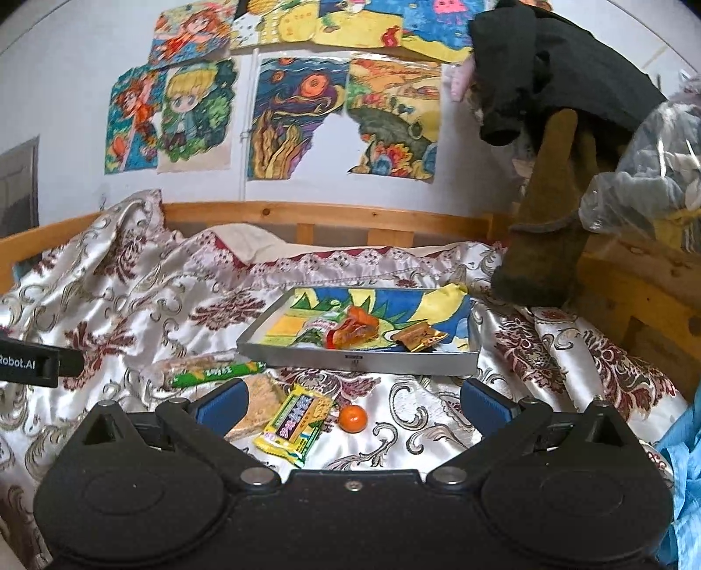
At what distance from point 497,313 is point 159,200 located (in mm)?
902

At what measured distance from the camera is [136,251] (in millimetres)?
634

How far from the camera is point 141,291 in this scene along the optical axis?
596 millimetres

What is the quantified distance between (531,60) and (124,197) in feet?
3.90

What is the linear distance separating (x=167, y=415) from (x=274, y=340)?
0.48 meters

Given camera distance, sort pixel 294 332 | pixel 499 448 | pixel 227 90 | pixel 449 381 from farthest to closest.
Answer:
pixel 227 90, pixel 294 332, pixel 449 381, pixel 499 448

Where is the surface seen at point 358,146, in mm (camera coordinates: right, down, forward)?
(10, -433, 835)

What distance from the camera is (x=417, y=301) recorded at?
0.64 metres

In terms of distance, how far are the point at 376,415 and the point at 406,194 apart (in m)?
0.67

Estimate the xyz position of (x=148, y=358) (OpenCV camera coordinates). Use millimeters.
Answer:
(-322, 85, 435)

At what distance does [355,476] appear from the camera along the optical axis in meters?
0.06

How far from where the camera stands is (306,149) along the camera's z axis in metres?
0.84

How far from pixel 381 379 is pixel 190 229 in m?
0.73

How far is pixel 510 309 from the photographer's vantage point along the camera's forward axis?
547 millimetres

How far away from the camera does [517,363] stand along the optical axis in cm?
41.2

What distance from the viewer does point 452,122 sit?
31.51 inches

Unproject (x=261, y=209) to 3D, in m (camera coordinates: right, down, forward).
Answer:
(-0.251, -0.251, 0.834)

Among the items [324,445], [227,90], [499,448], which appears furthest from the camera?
[227,90]

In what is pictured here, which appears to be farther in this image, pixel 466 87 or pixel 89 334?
pixel 466 87

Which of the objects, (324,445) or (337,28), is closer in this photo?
(324,445)

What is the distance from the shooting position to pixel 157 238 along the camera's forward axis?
68.9cm

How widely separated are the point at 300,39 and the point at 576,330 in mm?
971

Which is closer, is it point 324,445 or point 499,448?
point 499,448
